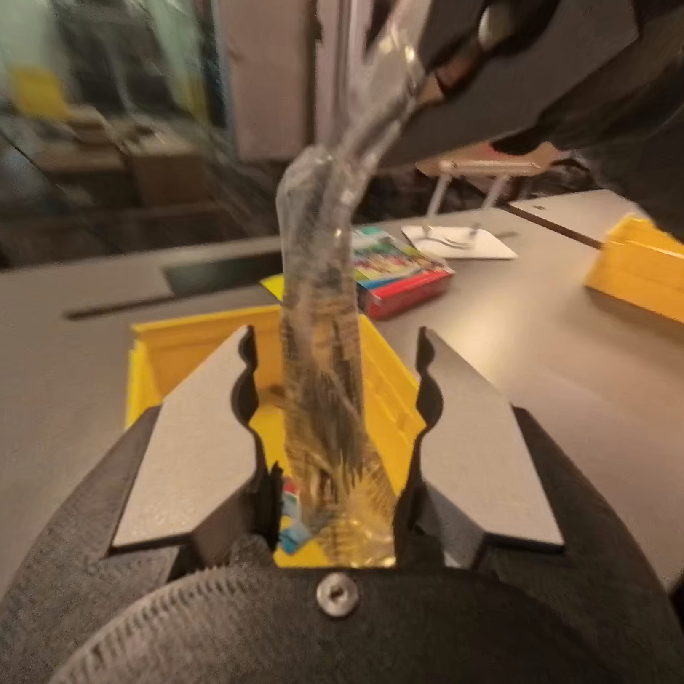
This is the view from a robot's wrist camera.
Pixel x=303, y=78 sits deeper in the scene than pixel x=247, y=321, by 348 centimeters.
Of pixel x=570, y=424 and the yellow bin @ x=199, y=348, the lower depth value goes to the yellow bin @ x=199, y=348.
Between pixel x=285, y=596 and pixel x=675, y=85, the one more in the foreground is pixel x=285, y=596.
